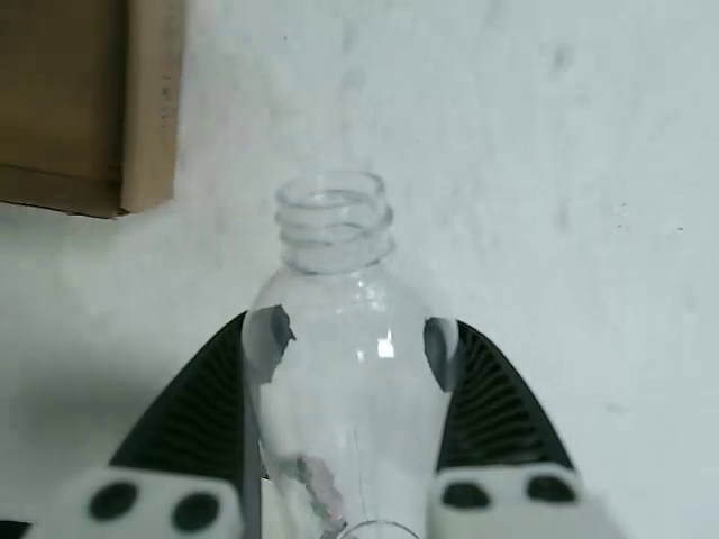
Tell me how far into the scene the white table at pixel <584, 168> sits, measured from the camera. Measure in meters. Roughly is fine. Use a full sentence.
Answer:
In this image, the depth of the white table at pixel <584, 168> is roughly 0.25 m.
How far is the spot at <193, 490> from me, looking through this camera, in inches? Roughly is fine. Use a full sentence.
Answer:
The z-distance from the camera to the spot at <193, 490> is 3 in.
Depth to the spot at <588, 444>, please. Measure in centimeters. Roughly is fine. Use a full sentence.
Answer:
The range from the camera to the spot at <588, 444> is 28 cm.
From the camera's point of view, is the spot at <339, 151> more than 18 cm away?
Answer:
yes
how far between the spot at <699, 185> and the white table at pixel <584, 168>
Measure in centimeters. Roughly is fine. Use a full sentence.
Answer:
The real-world distance between the spot at <699, 185> and the white table at pixel <584, 168> is approximately 6 cm.
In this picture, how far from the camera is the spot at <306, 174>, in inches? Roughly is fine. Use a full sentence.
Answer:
Measured from the camera, the spot at <306, 174> is 9 in away.
